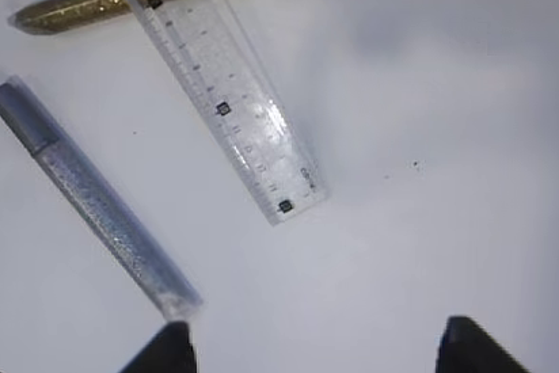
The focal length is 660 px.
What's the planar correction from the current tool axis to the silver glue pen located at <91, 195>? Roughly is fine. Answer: 9 cm to the left and 5 cm down
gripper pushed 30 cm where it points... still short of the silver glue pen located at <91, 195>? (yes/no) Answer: No
